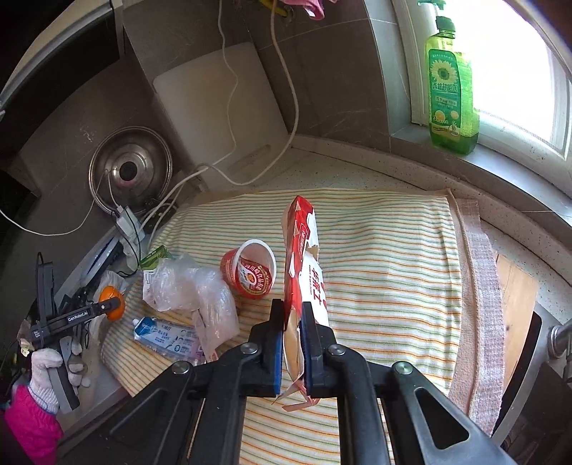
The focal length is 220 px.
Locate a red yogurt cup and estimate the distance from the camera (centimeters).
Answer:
[250, 269], 29.6 centimeters

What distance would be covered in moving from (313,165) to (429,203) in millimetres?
319

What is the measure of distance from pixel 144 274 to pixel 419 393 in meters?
0.426

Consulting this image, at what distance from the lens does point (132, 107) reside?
0.489 m

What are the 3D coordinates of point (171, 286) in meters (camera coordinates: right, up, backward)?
(-0.170, -0.056, -0.291)

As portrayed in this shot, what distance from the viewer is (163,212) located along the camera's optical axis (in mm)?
599

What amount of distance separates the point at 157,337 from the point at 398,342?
0.349m

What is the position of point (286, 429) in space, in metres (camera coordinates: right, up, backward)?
(-0.001, -0.184, -0.169)

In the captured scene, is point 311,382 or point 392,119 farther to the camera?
point 392,119

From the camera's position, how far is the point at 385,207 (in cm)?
33.4

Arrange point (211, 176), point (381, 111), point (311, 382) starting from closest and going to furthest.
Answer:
point (311, 382) → point (381, 111) → point (211, 176)

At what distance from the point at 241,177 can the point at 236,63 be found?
33.6 centimetres

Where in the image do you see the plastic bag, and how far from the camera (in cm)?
(193, 282), 26.9 cm

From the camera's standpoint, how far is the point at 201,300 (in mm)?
251

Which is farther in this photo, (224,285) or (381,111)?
(381,111)

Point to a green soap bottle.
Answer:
(450, 89)

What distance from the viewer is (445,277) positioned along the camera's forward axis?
0.736 feet

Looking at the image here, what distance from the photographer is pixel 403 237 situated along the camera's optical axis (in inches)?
11.12

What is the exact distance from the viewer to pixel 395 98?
12.87 inches

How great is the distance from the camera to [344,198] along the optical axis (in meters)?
0.389

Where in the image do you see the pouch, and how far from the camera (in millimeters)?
[167, 334], 302 millimeters
